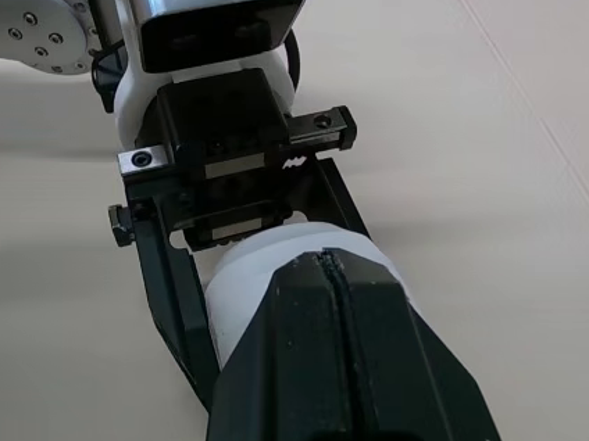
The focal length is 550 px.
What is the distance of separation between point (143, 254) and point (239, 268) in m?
0.046

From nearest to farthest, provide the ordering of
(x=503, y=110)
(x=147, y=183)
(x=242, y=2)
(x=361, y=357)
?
(x=361, y=357) < (x=242, y=2) < (x=147, y=183) < (x=503, y=110)

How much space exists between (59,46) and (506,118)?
0.802 feet

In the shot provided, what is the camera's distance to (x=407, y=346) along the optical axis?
0.217ft

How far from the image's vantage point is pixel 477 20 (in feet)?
1.271

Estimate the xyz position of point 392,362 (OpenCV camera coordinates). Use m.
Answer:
(0.011, 0.017, 0.064)

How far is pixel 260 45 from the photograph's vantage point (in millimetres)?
142

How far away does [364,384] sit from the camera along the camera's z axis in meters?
0.061

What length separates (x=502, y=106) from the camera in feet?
1.086

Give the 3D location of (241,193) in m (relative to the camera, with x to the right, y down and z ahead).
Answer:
(-0.017, -0.008, 0.170)

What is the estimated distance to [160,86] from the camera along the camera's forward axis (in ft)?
0.520

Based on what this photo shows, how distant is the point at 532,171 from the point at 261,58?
19.1 cm

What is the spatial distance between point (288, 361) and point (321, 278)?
0.017 m

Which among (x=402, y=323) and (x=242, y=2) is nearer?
(x=402, y=323)

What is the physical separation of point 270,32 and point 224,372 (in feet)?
0.306

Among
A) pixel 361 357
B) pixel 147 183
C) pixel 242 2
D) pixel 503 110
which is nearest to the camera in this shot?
pixel 361 357

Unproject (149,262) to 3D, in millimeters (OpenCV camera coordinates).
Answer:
(-41, 12, 153)

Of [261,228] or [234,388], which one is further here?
[261,228]

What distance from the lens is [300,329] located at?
66mm

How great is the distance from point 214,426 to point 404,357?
0.079ft

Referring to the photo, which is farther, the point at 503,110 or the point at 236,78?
the point at 503,110

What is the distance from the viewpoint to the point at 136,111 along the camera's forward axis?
0.170m

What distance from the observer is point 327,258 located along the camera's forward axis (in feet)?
0.282
